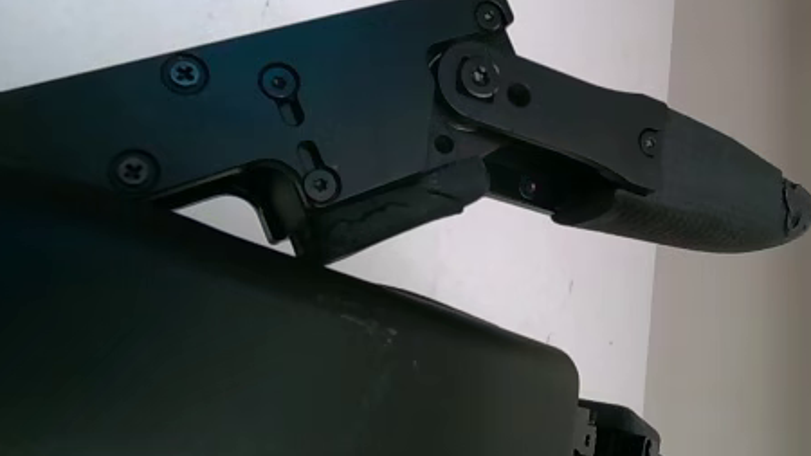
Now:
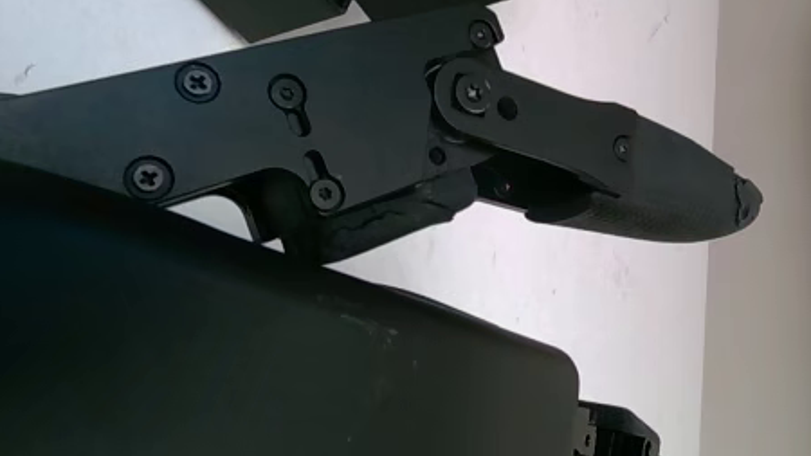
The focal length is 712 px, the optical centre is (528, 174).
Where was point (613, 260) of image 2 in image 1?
hidden
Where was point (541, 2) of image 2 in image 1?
out of view
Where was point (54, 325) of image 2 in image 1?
on the gripper
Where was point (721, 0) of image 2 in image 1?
out of view
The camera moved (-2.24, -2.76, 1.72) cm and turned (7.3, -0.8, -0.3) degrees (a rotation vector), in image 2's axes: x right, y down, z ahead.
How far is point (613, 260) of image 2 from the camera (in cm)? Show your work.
Same point in image 1: hidden, so can't triangulate
Depth ≈ 45.4 cm
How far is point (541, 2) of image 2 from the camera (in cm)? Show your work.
Same point in image 1: out of view, so can't triangulate
Depth ≈ 39.2 cm
